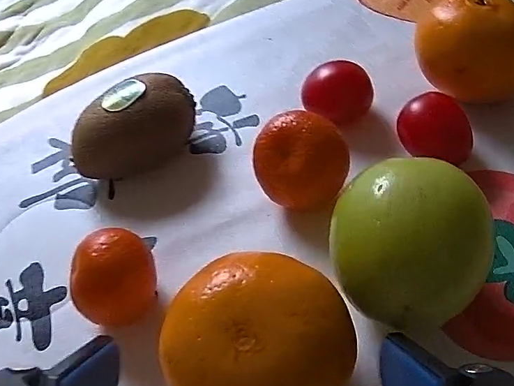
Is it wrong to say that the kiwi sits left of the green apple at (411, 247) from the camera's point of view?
No.
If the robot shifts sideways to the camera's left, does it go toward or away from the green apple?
Away from.
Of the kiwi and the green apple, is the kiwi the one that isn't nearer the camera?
Yes.
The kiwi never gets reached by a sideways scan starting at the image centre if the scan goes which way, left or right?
Right.
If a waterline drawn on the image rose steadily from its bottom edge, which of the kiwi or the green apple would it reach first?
The green apple.
